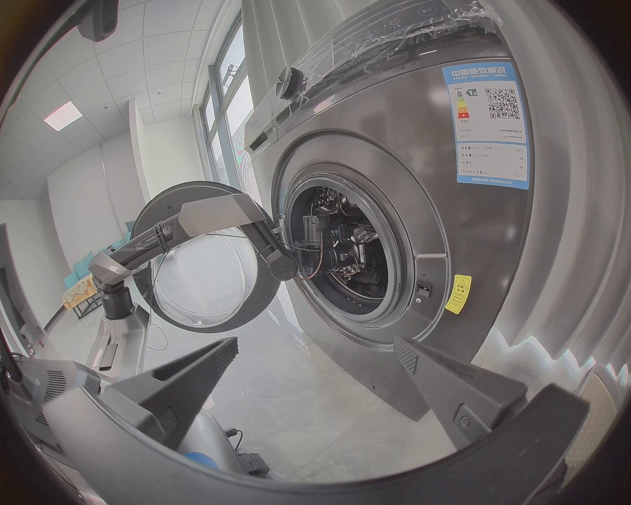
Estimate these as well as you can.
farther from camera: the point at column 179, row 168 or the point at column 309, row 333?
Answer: point at column 179, row 168
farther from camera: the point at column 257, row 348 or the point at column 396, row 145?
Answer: point at column 257, row 348
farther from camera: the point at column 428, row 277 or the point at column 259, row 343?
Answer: point at column 259, row 343
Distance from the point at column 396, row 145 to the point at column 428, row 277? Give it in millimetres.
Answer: 160
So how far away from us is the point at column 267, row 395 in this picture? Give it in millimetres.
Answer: 479
